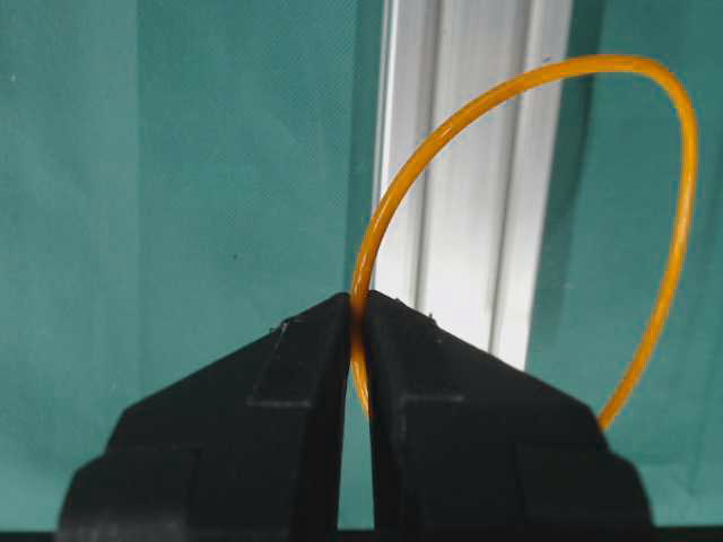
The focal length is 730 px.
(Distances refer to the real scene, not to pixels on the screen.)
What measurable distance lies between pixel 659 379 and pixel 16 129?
28.9 centimetres

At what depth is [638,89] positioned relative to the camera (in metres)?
0.289

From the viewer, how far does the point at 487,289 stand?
0.282 meters

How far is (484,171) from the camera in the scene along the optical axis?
265 mm

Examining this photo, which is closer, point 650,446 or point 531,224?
point 531,224

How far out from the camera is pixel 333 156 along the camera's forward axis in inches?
11.37

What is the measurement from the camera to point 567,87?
286 millimetres

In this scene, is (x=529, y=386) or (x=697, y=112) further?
(x=697, y=112)

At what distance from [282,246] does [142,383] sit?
0.086m

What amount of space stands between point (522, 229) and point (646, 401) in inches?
4.81

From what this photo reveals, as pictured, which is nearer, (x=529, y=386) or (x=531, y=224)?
(x=529, y=386)

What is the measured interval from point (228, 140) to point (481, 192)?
0.323ft

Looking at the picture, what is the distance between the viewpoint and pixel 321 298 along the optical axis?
1.013ft

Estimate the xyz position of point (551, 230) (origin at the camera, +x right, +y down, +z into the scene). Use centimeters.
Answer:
(8.1, -2.1, 30.6)

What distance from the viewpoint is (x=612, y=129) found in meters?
0.294

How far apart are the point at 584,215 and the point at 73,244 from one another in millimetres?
208

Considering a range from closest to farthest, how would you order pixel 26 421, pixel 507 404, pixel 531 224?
pixel 507 404
pixel 531 224
pixel 26 421

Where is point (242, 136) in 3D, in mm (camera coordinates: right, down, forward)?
(-44, -56, 282)

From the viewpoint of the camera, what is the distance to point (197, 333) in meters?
0.309

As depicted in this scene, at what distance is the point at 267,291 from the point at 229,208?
3.8 centimetres

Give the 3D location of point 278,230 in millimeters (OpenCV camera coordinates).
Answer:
(-32, -21, 297)

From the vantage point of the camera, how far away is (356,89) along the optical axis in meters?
0.280

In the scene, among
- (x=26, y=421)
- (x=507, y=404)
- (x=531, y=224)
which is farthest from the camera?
(x=26, y=421)
